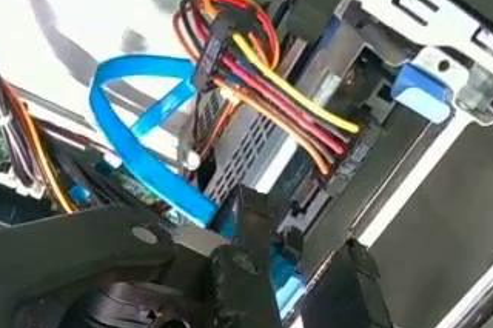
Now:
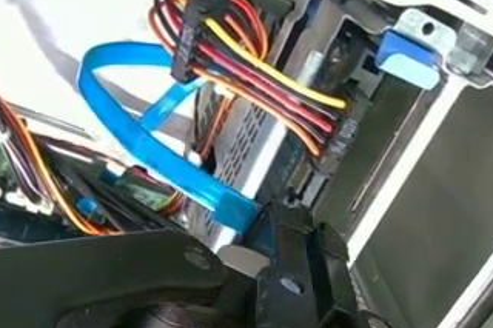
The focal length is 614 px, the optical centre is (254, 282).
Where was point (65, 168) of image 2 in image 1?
[62, 156]
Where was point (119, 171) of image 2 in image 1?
[116, 163]
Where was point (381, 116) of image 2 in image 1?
[389, 142]
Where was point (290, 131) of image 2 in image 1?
[301, 148]
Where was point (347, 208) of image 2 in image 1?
[346, 226]
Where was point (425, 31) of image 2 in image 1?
[441, 68]
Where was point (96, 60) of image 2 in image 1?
[119, 62]
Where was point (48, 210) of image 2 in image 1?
[38, 194]
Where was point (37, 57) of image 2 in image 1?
[39, 39]
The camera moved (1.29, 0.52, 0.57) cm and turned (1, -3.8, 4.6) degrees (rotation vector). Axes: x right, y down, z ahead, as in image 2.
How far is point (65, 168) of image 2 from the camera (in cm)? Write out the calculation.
Same point in image 1: (62, 156)
Lens distortion: small
Corrected for the turn = (62, 156) rotated by (-1, 3.8, -4.6) degrees = (98, 183)
Disparity in x = 98 − 65 = 33 px
Pixels from centre = 98 − 254 = -156 px
Depth = (focal length × move right − pixels from centre × move ahead) / disparity = (614 × 1.29 − (-156) × 0.57) / 33 = (792.06 − (-88.92)) / 33 = 880.98 / 33 = 26.7 cm
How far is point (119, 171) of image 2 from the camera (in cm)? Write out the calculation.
Same point in image 1: (116, 163)
Lens distortion: small
Corrected for the turn = (116, 163) rotated by (-1, 3.8, -4.6) degrees = (150, 185)
Disparity in x = 150 − 119 = 31 px
Pixels from centre = 150 − 254 = -104 px
Depth = (focal length × move right − pixels from centre × move ahead) / disparity = (614 × 1.29 − (-104) × 0.57) / 31 = (792.06 − (-59.28)) / 31 = 851.34 / 31 = 27.5 cm
